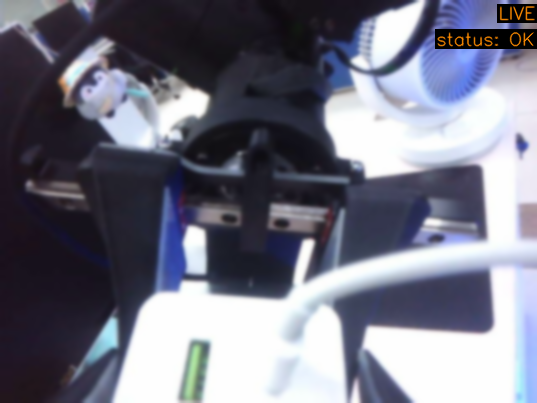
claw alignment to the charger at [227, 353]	0 mm left, then 16 mm up
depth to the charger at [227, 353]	76 mm
